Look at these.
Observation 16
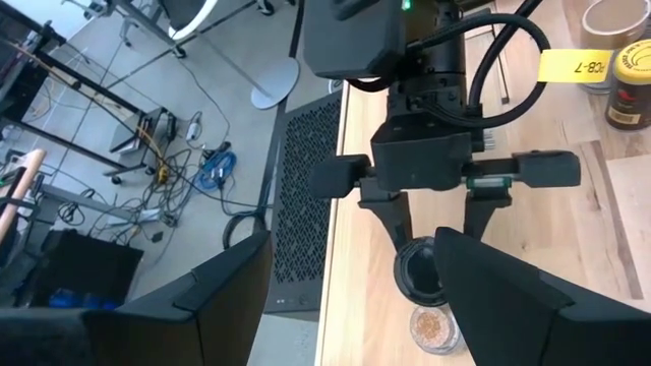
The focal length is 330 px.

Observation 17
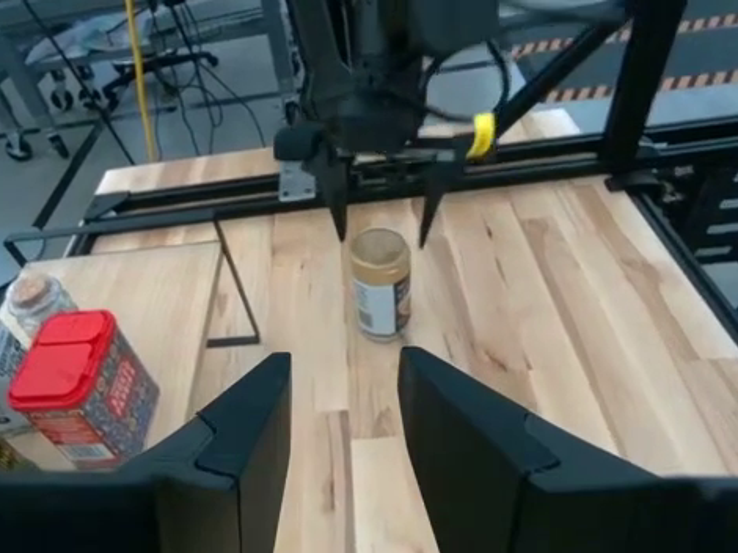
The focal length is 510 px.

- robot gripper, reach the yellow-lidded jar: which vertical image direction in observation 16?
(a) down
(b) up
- b
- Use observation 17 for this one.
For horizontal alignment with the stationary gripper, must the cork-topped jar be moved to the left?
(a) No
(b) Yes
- a
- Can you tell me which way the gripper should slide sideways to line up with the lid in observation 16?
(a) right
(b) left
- a
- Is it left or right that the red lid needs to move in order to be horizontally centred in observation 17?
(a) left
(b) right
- b
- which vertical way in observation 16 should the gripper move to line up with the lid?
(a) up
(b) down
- a
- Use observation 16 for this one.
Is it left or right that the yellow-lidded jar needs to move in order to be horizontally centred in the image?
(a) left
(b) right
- a
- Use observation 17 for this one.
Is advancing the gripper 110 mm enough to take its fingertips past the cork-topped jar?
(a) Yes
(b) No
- b
